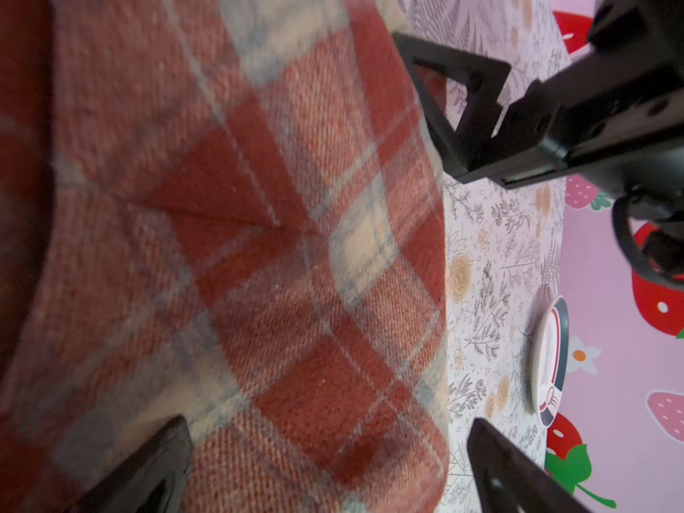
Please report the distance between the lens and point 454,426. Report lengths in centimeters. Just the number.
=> 25.9
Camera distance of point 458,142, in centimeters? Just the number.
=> 18.0
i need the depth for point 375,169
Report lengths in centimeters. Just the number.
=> 13.0
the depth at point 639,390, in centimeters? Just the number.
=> 47.7
